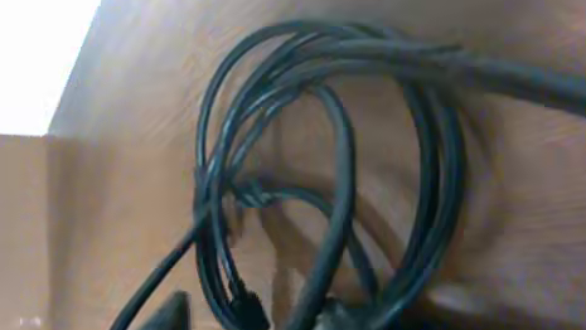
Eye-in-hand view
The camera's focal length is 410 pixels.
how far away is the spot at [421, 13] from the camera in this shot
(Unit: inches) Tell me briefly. I'd say 5.4 inches.
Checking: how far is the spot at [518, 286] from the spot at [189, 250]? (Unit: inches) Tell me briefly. I get 7.9 inches.
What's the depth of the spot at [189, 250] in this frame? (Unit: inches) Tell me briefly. That's 10.5 inches.
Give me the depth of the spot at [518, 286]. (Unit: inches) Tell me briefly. Its depth is about 4.5 inches.
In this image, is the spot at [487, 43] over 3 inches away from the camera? Yes.
